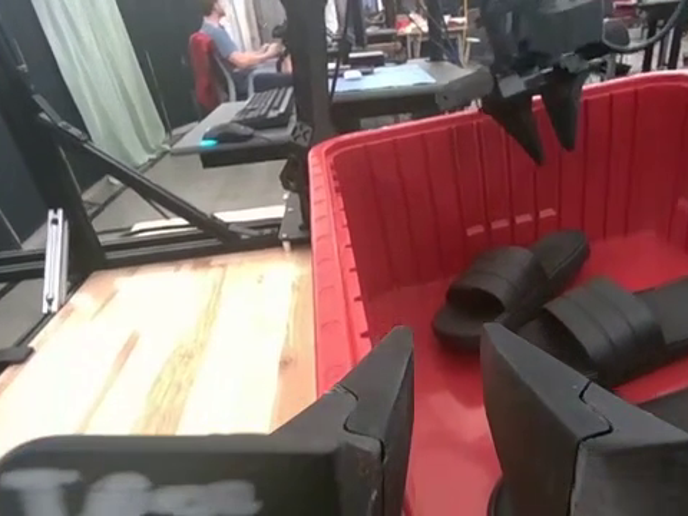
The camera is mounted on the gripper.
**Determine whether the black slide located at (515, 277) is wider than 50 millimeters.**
yes

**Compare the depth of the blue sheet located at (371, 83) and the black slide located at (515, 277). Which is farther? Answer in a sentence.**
Of the blue sheet located at (371, 83) and the black slide located at (515, 277), the more distant from the viewpoint is the blue sheet.

